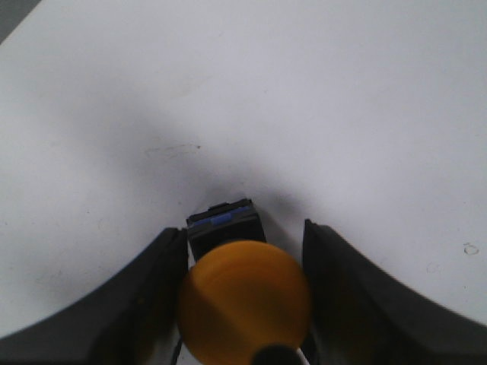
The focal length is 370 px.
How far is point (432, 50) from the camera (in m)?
0.187
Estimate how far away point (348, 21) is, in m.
0.180
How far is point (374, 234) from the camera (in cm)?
18.9
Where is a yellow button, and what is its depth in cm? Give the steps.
Location: (243, 305)
Endpoints: (179, 302), (310, 302)
Apparent size = 310 - 179 = 131 px
Real size ≈ 3.7 cm
Depth = focal length · real size / apparent size = 370 · 3.7 / 131 = 10.5 cm
